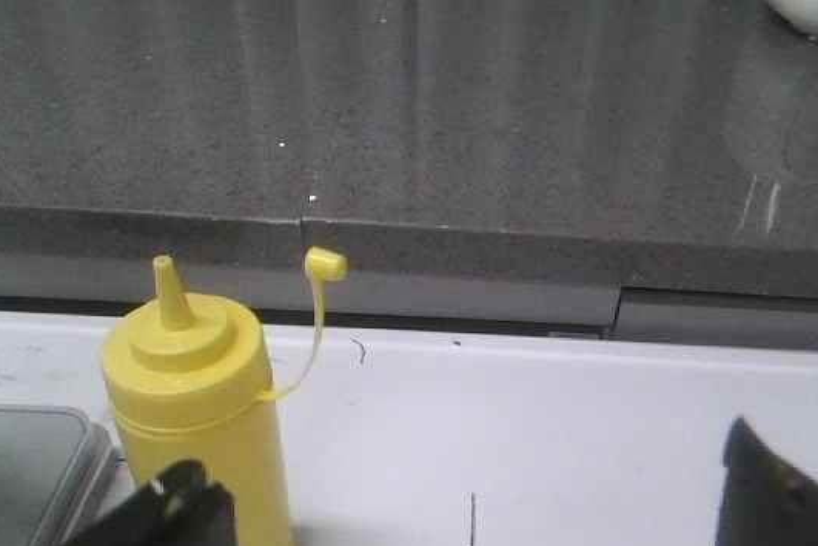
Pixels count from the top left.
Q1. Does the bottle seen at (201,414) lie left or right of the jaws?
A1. Left

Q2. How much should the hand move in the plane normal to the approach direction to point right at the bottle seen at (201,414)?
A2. 98 millimetres to the left, 67 millimetres down

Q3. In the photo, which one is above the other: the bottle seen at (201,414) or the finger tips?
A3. The bottle seen at (201,414)

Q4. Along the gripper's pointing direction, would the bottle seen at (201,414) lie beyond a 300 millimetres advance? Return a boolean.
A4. False

